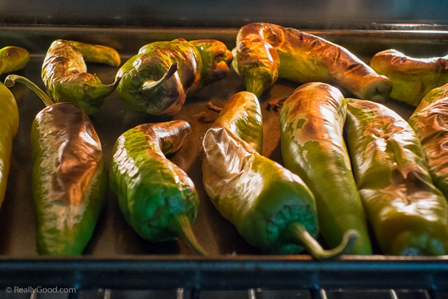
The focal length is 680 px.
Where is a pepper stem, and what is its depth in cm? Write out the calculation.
Position in the image: (315, 244)
Opposite edges: (288, 235), (351, 248)
Apparent size = sqrt((351 - 288)^2 + (248 - 235)^2) = 64 px
Actual size ≈ 4.0 cm
Depth = focal length * actual size / apparent size = 680 * 4.0 / 64 = 42.5 cm
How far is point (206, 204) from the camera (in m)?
0.531
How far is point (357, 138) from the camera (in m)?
0.564
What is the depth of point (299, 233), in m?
0.442
